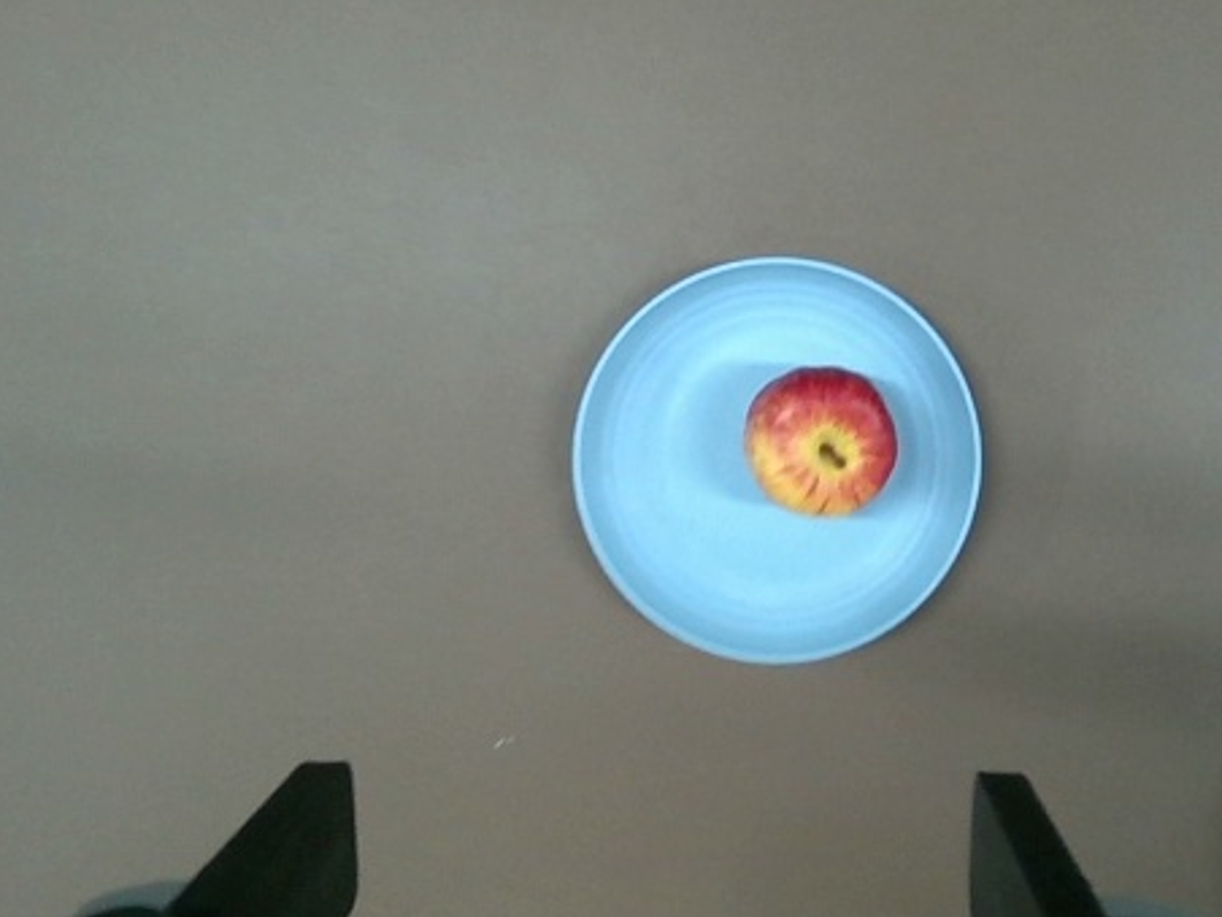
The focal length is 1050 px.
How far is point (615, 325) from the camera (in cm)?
54.0
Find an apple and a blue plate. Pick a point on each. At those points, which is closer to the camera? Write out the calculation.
Apple: at (820, 431), depth ≈ 47.3 cm
Blue plate: at (755, 580), depth ≈ 53.6 cm
Comparison: 47.3 < 53.6
Answer: apple
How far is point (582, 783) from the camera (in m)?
0.561
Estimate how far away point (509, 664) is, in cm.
55.9
